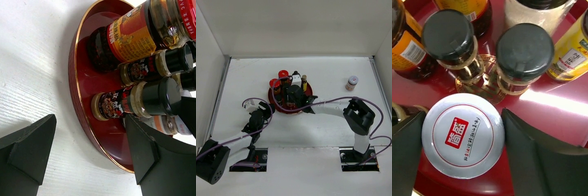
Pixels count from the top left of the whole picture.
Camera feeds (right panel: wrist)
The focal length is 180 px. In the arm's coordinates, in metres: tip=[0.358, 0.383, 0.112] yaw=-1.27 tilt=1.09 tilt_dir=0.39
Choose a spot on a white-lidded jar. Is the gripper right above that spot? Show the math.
White-lidded jar: at (463, 135)
Where the gripper would land: (463, 114)
Gap right in the picture ≈ 0.006 m
Gap up in the picture ≈ -0.017 m
Picture right, in the arm's axes = (cos(yaw), sin(yaw)) = (cos(-1.27), sin(-1.27)) = (0.296, -0.955)
Picture up, in the arm's axes = (-sin(yaw), cos(yaw)) = (0.955, 0.296)
Move = gap right × picture right + gap up × picture up = 0.006 × (0.296, -0.955) + (-0.017) × (0.955, 0.296) = (-0.014, -0.011) m
New position = tip + move = (0.358, 0.383) + (-0.014, -0.011) = (0.344, 0.372) m
Length of the move = √((-0.014)² + (-0.011)²) = 0.018 m
Lined up (within 0.02 m)? 0.018 < 0.02, so yes
